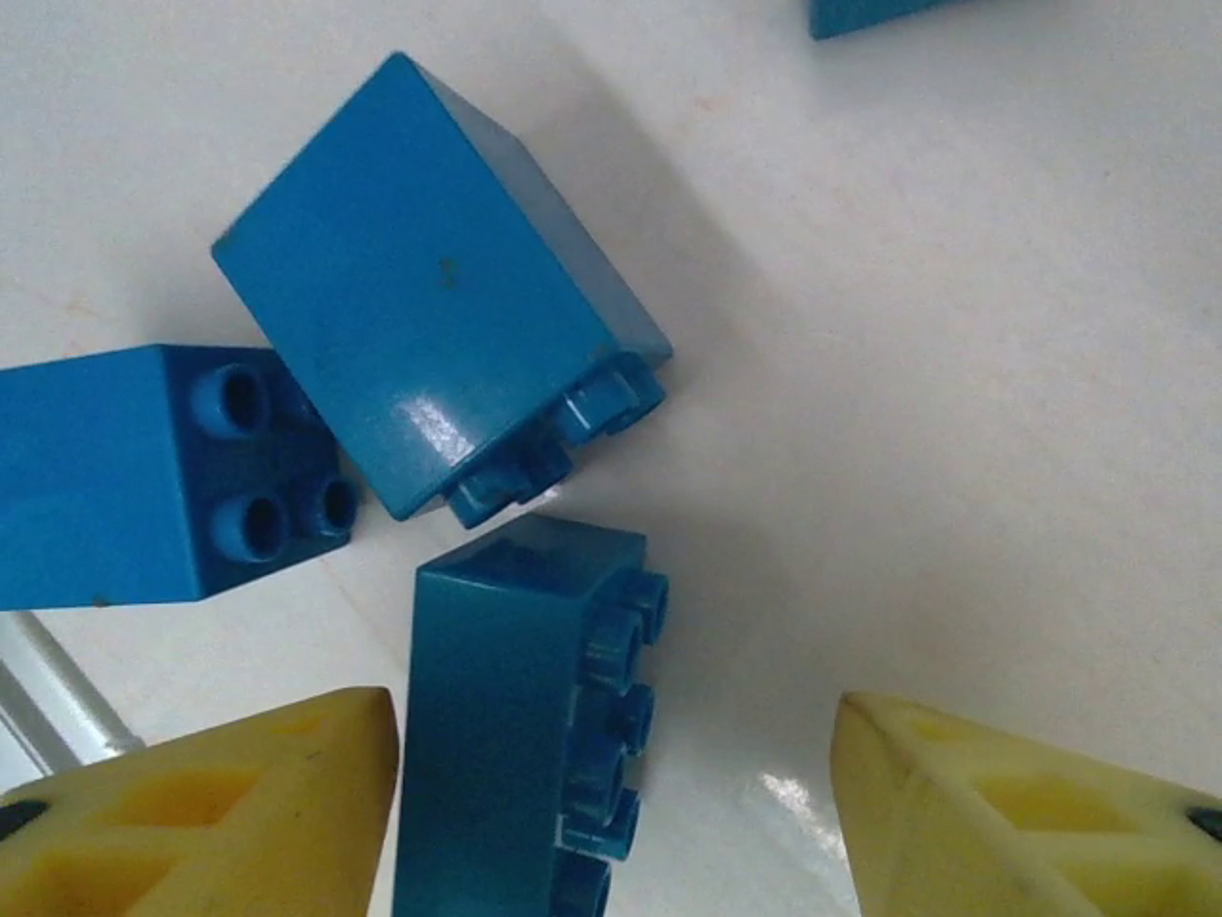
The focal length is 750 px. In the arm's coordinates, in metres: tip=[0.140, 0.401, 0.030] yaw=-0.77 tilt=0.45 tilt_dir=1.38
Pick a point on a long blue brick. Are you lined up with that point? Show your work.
Long blue brick: pixel (512, 736)
Where the gripper would land: (618, 726)
Gap right in the picture ≈ -0.008 m
Gap up in the picture ≈ 0.005 m
Picture right, in the arm's axes = (cos(yaw), sin(yaw)) = (cos(-0.77), sin(-0.77)) = (0.718, -0.696)
Picture up, in the arm's axes = (-sin(yaw), cos(yaw)) = (0.696, 0.718)
Move = gap right × picture right + gap up × picture up = -0.008 × (0.718, -0.696) + 0.005 × (0.696, 0.718) = (-0.002, 0.009) m
Goal = tip + move = (0.140, 0.401) + (-0.002, 0.009) = (0.138, 0.410) m
Distance to move = √((-0.002)² + 0.009²) = 0.009 m
Lined up (within 0.02 m)? 0.009 < 0.02, so yes
